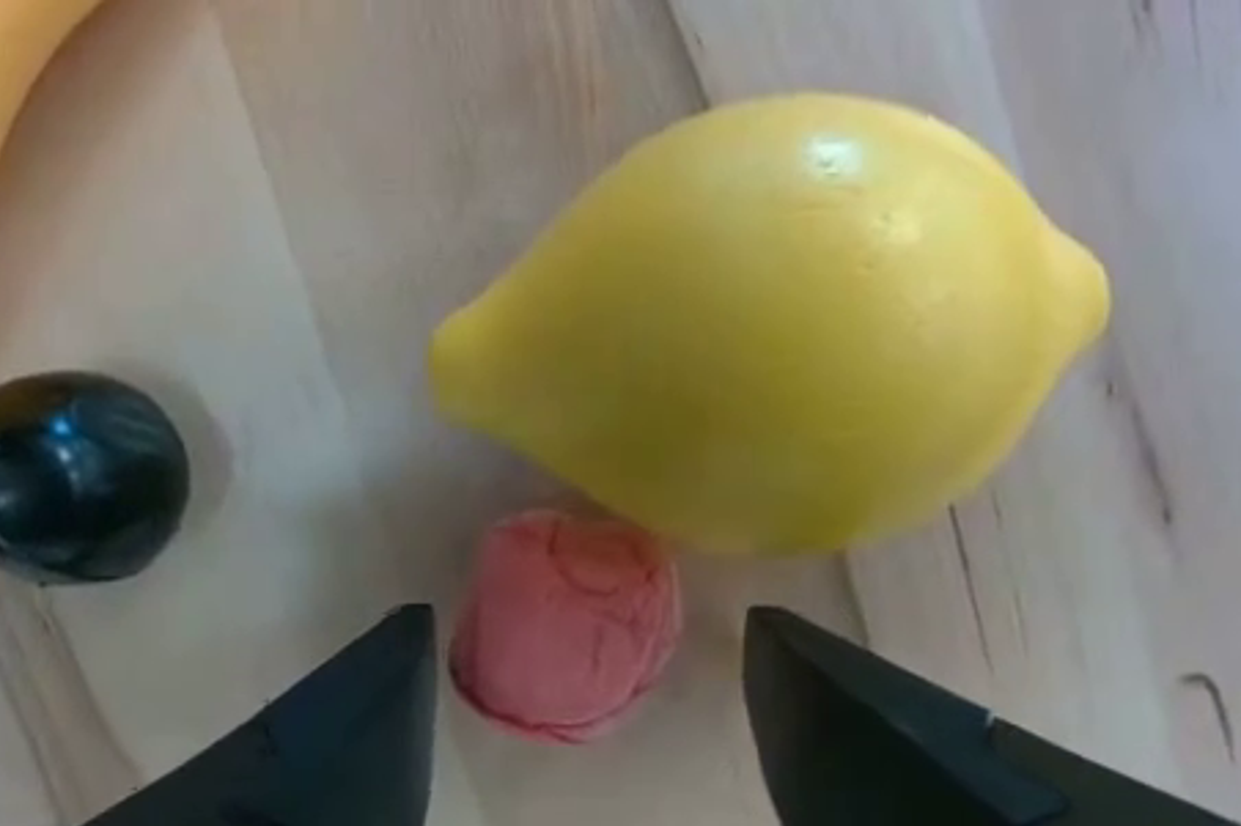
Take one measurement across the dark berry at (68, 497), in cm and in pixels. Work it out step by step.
Real size ≈ 2.4 cm
Opposite edges: (68, 371), (68, 583)
Size in the image = 583 − 371 = 212 px
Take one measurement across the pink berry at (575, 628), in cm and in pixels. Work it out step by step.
Real size ≈ 2.3 cm
Opposite edges: (468, 595), (667, 657)
Size in the image = √((667 − 468)² + (657 − 595)²) = 208 px
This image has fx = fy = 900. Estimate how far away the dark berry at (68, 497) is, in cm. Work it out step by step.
Distance from the camera = focal length × real size ÷ size in the image = 900 × 2.4 ÷ 212 = 10.2 cm
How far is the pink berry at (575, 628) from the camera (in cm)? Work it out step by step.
Distance from the camera = focal length × real size ÷ size in the image = 900 × 2.3 ÷ 208 = 10.0 cm
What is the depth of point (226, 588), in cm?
11.5
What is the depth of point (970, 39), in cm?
10.6
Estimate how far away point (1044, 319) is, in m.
0.077
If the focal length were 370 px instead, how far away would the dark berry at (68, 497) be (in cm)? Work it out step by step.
Distance from the camera = focal length × real size ÷ size in the image = 370 × 2.4 ÷ 212 = 4.2 cm
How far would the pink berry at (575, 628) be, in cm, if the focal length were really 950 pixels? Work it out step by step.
Distance from the camera = focal length × real size ÷ size in the image = 950 × 2.3 ÷ 208 = 10.5 cm
